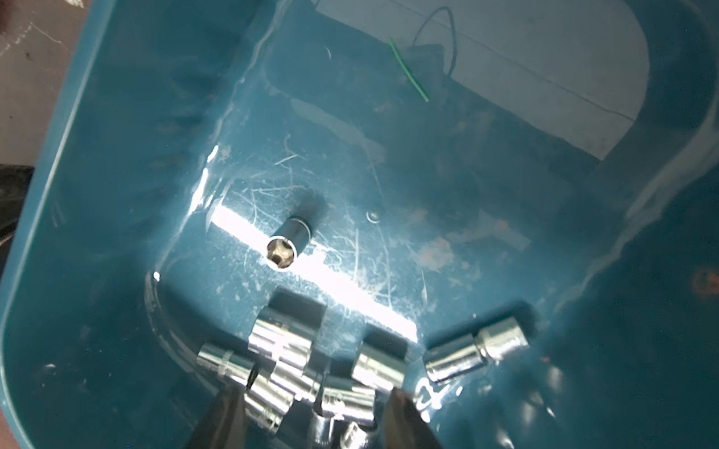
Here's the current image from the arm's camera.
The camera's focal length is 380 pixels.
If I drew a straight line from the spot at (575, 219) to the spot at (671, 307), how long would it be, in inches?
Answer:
It comes to 1.3in.
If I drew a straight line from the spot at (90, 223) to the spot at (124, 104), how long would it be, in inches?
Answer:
It comes to 1.7in.
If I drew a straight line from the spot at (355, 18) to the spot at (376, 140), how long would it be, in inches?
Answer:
It comes to 1.6in.
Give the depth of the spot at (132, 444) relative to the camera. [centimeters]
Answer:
The camera is 14.9cm from the spot at (132, 444).
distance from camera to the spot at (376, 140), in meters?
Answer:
0.139m, roughly.
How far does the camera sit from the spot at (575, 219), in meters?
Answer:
It's roughly 0.139m from the lens.
